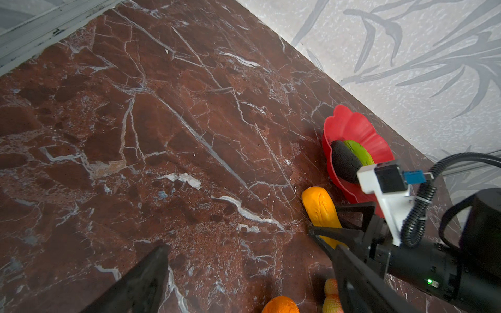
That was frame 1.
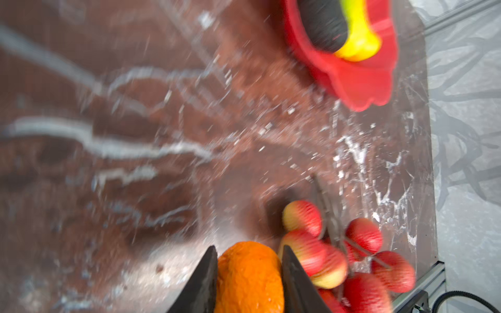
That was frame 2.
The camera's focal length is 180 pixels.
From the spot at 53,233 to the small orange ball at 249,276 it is 4.6 inches.
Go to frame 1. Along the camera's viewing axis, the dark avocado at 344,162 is 14.0 inches out.
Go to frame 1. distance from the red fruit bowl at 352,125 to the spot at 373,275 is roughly 17.5 inches
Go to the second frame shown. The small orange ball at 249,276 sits 3.1 inches from the camera.
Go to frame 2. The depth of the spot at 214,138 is 6.3 inches.
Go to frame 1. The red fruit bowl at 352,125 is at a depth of 17.4 inches.
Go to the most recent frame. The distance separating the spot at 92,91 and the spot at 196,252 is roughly 5.2 inches.
